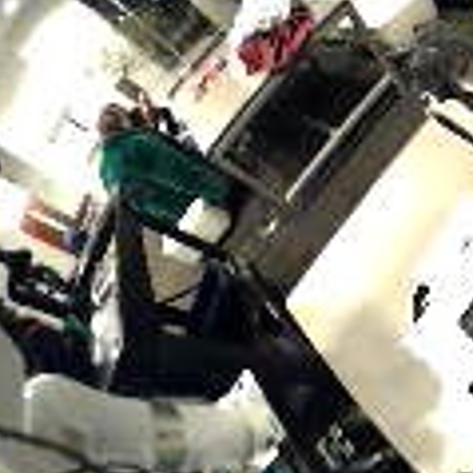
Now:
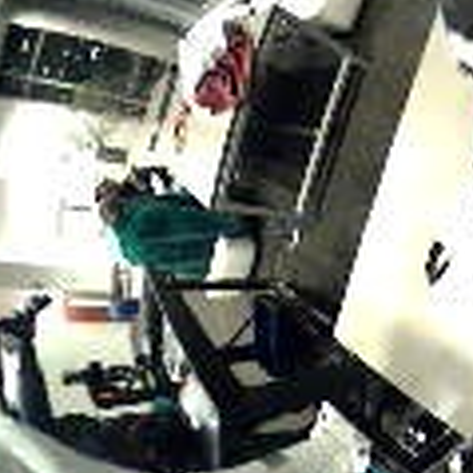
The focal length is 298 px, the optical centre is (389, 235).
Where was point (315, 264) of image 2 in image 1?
[283, 256]
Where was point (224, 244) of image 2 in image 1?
[201, 206]
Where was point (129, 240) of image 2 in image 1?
[113, 160]
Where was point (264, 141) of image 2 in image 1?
[282, 117]
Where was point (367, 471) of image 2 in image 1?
[269, 468]
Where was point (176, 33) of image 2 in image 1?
[237, 2]
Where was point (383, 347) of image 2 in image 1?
[338, 329]
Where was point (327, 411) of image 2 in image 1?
[246, 381]
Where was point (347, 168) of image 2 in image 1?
[348, 178]
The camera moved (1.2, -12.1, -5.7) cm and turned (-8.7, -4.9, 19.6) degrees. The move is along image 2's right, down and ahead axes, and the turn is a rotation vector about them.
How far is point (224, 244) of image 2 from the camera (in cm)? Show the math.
Match in image 1: (201, 206)
Lens distortion: too large to triangulate
Depth by eye ~ 182.4 cm
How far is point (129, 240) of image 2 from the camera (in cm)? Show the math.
Match in image 1: (113, 160)
Lens distortion: too large to triangulate
Depth by eye ~ 142.9 cm
